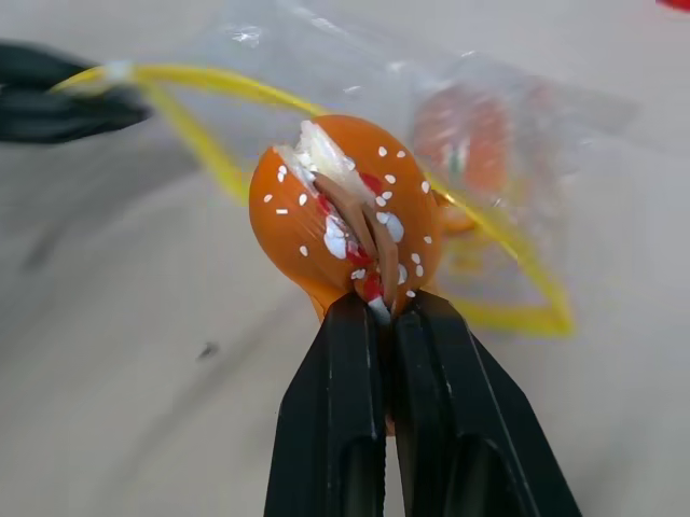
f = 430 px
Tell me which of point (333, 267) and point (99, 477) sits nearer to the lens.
point (333, 267)

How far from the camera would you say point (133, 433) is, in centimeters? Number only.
15.8

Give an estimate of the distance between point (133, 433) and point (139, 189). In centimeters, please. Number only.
13.1

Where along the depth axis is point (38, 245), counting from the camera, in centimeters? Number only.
21.9

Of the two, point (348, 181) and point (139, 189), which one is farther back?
point (139, 189)

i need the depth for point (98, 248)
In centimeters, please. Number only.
21.3

